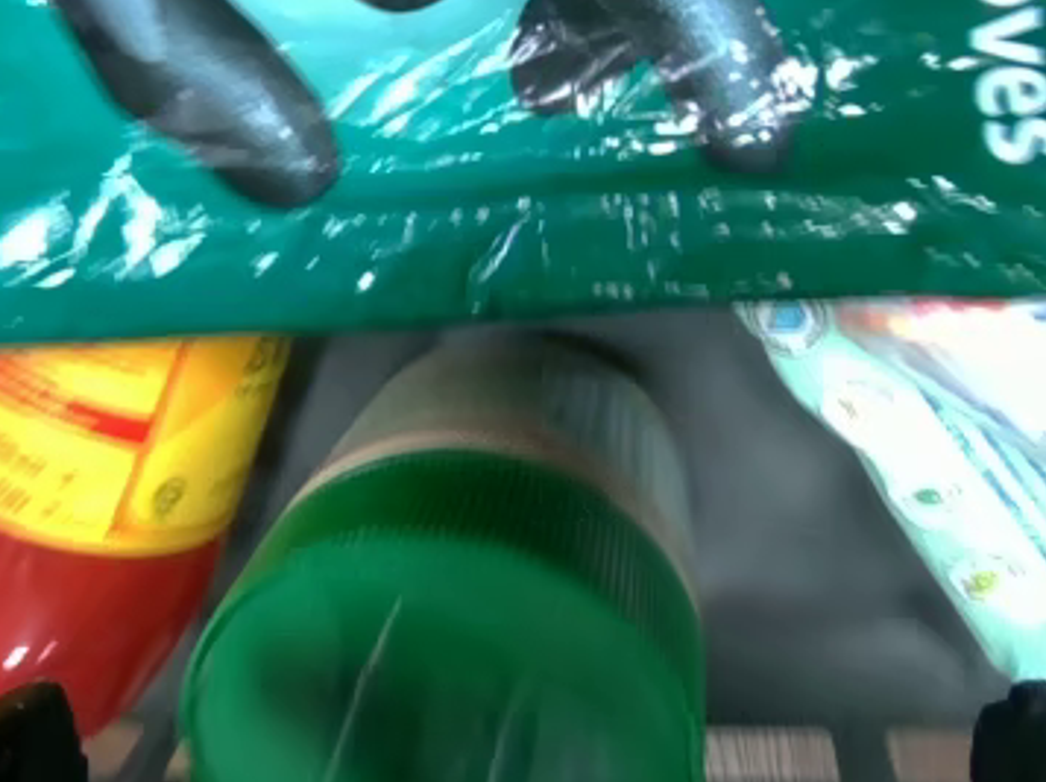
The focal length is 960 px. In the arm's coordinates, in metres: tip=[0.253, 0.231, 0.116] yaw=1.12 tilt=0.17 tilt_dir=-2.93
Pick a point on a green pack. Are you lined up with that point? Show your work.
Green pack: at (115, 101)
Where the gripper would land: (548, 662)
Offset right in the image ~ -0.052 m
Offset up in the image ~ 0.059 m
Image right, in the arm's axes = (cos(yaw), sin(yaw)) = (cos(1.12), sin(1.12)) = (0.436, 0.900)
Image up, in the arm's axes = (-sin(yaw), cos(yaw)) = (-0.900, 0.436)
Move = offset right * image right + offset up * image up = -0.052 * (0.436, 0.900) + 0.059 * (-0.900, 0.436) = (-0.076, -0.021) m
Target = tip + move = (0.253, 0.231) + (-0.076, -0.021) = (0.177, 0.210) m
Distance to move = sqrt((-0.076)**2 + (-0.021)**2) = 0.079 m
Lined up (within 0.02 m)? 0.079 >= 0.02, so no
